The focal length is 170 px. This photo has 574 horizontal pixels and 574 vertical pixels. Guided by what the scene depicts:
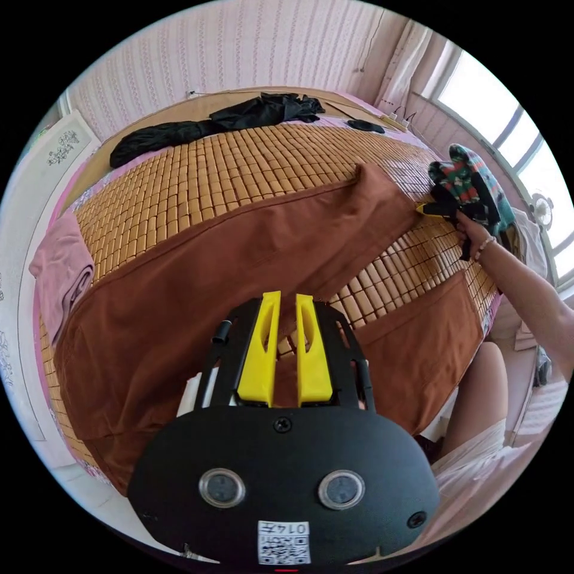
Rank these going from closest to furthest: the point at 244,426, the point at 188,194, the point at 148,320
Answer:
the point at 244,426
the point at 148,320
the point at 188,194

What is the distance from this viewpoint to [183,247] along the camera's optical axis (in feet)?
0.785

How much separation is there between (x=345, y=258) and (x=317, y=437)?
277mm

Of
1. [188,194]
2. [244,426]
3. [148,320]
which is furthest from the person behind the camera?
[188,194]

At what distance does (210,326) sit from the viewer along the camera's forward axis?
20.9 cm

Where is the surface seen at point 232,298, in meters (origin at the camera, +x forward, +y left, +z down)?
(0.225, 0.077, 0.007)

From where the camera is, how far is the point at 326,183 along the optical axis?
335 millimetres

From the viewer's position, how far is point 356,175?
0.355 m

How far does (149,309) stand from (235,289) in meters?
0.142

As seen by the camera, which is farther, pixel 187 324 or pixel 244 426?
pixel 187 324

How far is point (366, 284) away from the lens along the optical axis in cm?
27.5

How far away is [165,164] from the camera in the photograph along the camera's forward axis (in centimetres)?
31.0

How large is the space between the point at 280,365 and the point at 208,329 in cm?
10.7

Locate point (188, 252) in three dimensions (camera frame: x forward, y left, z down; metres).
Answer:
(0.238, 0.161, -0.066)

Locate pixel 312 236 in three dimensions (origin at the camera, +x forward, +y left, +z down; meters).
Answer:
(0.280, -0.042, -0.098)

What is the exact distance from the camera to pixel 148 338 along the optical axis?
0.627 ft

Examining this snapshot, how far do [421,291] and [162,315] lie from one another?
46.5 centimetres

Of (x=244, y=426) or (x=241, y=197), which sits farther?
(x=241, y=197)

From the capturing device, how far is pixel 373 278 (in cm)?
28.1

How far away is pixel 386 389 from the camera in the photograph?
0.697ft

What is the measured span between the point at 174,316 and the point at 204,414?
0.208m

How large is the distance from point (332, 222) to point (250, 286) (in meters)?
0.197
